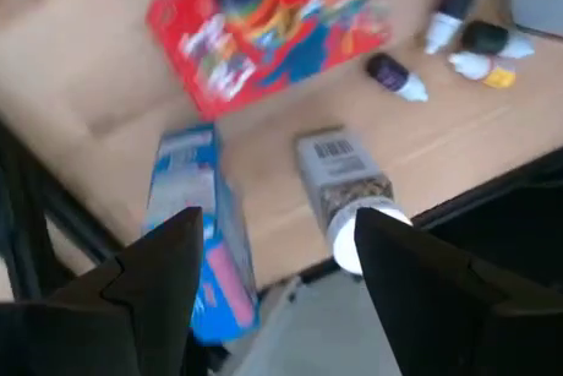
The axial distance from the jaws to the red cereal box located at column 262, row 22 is 137 mm.
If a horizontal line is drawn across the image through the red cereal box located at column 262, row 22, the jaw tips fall below it.
